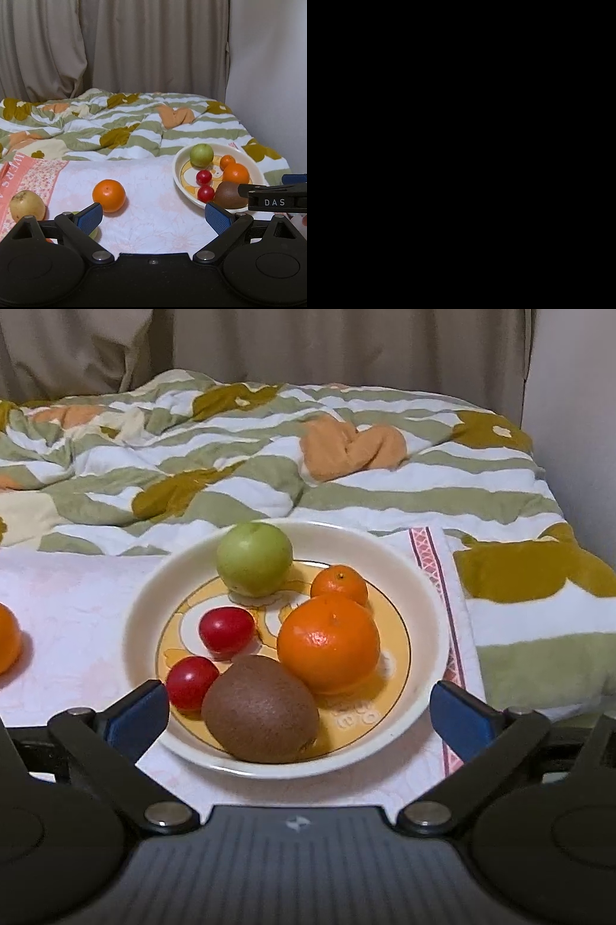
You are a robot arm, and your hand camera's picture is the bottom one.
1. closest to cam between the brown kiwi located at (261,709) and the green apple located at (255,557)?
the brown kiwi
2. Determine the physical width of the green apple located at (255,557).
5.2cm
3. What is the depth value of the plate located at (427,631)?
25.9cm
